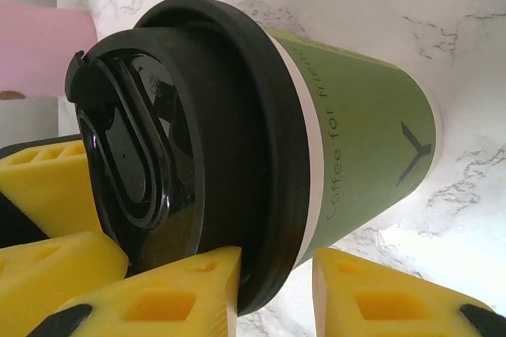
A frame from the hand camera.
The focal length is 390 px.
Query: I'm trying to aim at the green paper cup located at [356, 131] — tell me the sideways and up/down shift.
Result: 0.021 m right / 0.023 m up
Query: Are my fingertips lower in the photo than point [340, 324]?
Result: no
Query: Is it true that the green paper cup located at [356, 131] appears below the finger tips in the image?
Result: no
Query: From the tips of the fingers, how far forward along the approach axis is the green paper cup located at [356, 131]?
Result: ~0.025 m
